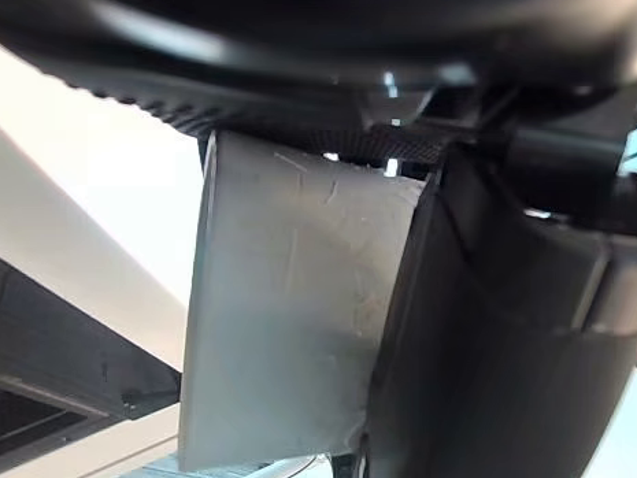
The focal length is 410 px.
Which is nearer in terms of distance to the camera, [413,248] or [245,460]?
[413,248]

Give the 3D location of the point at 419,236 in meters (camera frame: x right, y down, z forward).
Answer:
(0.015, 0.000, 0.059)

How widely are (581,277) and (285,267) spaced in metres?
0.053

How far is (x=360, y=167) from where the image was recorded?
8.2cm

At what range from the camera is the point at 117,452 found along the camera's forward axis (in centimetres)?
52.3

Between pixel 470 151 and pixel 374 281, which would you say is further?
pixel 374 281

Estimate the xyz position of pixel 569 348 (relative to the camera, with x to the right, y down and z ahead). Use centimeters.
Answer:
(2.9, 1.3, 4.5)

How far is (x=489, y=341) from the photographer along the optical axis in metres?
0.049

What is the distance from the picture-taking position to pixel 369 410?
8.4cm

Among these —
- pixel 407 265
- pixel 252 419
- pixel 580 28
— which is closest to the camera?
pixel 580 28

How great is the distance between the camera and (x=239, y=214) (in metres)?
0.079

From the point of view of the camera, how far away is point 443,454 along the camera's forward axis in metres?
0.058

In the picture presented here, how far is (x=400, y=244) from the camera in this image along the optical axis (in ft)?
0.280

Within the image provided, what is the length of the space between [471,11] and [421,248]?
0.098 feet

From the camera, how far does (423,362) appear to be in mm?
58

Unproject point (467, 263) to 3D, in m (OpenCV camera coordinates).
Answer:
(0.018, 0.003, 0.050)

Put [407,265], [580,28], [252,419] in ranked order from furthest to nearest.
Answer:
[252,419]
[407,265]
[580,28]

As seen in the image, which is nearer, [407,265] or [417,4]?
[417,4]

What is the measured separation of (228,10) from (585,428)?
2.61 inches

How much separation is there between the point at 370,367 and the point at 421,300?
0.033 metres

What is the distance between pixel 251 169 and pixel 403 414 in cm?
5.0

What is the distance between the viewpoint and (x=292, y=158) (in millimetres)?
80

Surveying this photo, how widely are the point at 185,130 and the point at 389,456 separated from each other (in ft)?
0.217
